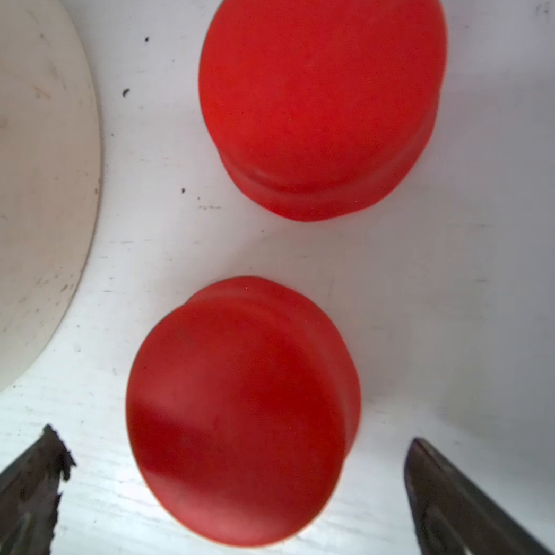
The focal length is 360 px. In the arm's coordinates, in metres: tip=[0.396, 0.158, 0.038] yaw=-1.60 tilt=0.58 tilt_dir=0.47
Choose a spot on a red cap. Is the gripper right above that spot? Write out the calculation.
Red cap: at (323, 54)
Spot straight below the gripper: (233, 457)
Gap right in the picture ≈ 0.023 m
Gap up in the picture ≈ 0.099 m
Picture right, in the arm's axes = (cos(yaw), sin(yaw)) = (cos(-1.60), sin(-1.60)) = (-0.029, -1.000)
Picture up, in the arm's axes = (-sin(yaw), cos(yaw)) = (1.000, -0.029)
Move = gap right × picture right + gap up × picture up = 0.023 × (-0.029, -1.000) + 0.099 × (1.000, -0.029) = (0.098, -0.026) m
Target = tip + move = (0.396, 0.158) + (0.098, -0.026) = (0.494, 0.132) m
Length of the move = √(0.098² + (-0.026)²) = 0.101 m
Lined up (within 0.02 m)? 0.101 ≥ 0.02, so no
